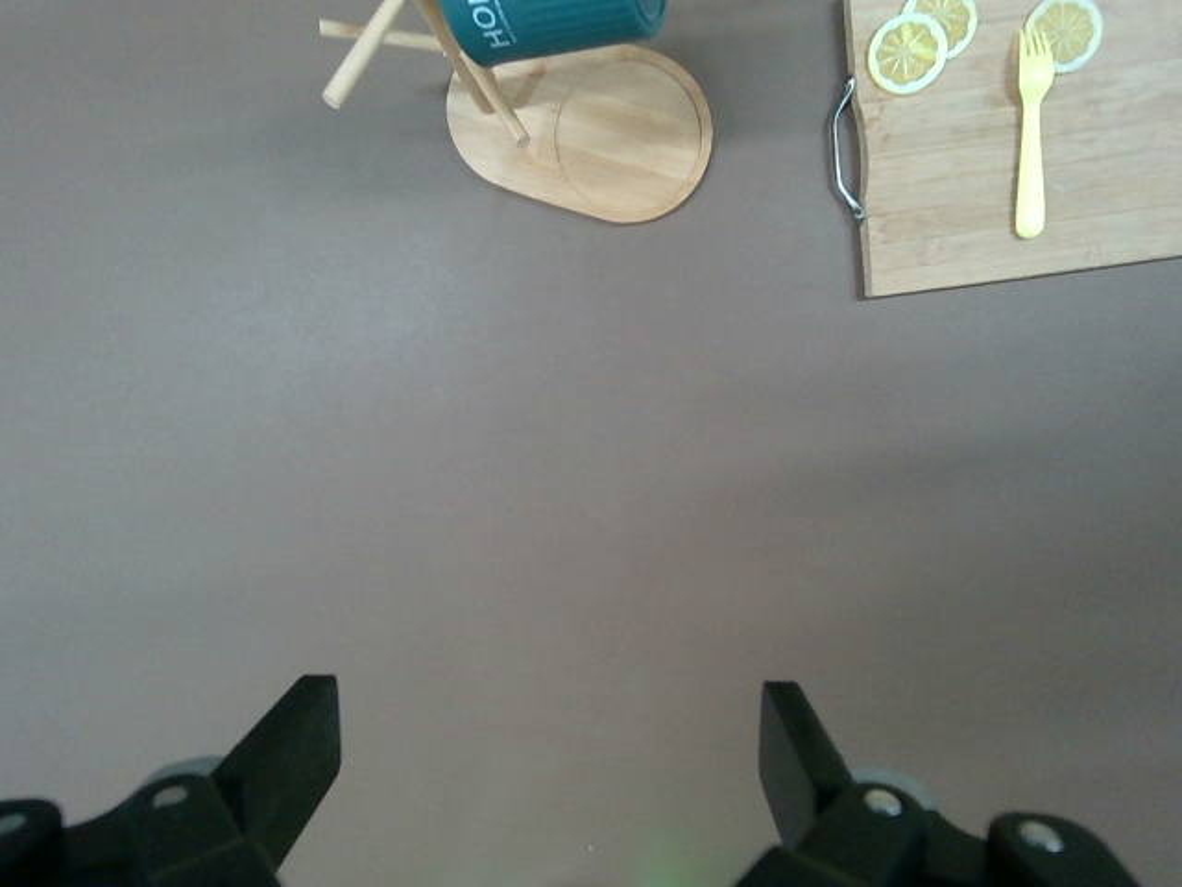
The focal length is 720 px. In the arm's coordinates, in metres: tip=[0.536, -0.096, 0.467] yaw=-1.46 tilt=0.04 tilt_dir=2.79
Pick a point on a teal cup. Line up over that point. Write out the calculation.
Teal cup: at (499, 32)
Going straight down, the gripper lands at: (594, 457)
Error right in the picture ≈ -0.037 m
Error up in the picture ≈ 0.246 m
Picture right, in the arm's axes = (cos(yaw), sin(yaw)) = (cos(-1.46), sin(-1.46)) = (0.111, -0.994)
Picture up, in the arm's axes = (-sin(yaw), cos(yaw)) = (0.994, 0.111)
Move = error right × picture right + error up × picture up = -0.037 × (0.111, -0.994) + 0.246 × (0.994, 0.111) = (0.240, 0.064) m
Target = tip + move = (0.536, -0.096) + (0.240, 0.064) = (0.776, -0.032) m
Distance to move = √(0.240² + 0.064²) = 0.248 m
Lined up before moving (within 0.02 m)? 0.248 ≥ 0.02, so no
